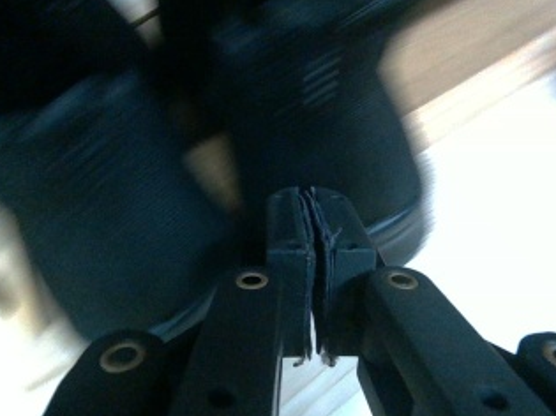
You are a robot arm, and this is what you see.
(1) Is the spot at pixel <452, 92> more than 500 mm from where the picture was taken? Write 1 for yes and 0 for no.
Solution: 0
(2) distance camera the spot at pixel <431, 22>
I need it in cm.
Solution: 26.1 cm
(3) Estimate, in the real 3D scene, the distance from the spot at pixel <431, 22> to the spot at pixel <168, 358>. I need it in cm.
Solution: 27.8 cm
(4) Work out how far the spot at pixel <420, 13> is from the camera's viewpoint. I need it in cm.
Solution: 26.5 cm
